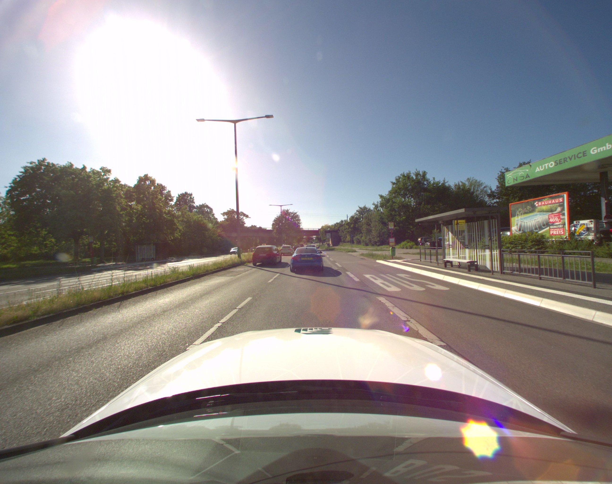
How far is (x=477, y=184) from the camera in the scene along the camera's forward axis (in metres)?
40.9

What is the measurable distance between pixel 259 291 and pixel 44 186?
1532 inches

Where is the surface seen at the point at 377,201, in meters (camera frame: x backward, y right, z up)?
(-42.35, 12.42, 7.15)

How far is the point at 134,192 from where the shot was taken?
117 feet

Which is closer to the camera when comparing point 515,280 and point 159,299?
point 159,299

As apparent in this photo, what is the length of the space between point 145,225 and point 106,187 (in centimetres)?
655

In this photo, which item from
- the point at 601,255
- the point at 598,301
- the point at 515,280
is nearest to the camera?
the point at 598,301

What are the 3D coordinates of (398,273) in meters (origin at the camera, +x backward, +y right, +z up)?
(-11.77, 4.52, -1.65)

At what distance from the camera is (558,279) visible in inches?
283

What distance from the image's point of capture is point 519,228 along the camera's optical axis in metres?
16.1

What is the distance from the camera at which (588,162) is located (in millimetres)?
12462

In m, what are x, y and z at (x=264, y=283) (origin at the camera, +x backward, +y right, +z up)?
(-9.24, -1.86, -1.72)

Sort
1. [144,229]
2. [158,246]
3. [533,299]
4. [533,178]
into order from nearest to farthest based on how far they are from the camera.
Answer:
[533,299], [533,178], [144,229], [158,246]

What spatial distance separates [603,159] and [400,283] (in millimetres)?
15269

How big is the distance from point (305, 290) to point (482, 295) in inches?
206

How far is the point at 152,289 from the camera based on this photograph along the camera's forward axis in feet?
26.6

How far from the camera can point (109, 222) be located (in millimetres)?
26254

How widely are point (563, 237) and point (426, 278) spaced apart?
10166 millimetres

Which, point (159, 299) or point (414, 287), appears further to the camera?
point (414, 287)

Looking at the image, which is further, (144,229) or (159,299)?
(144,229)

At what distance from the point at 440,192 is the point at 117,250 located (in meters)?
56.0

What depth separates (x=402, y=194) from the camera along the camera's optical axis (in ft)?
138

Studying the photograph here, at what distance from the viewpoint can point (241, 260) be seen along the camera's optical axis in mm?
18634
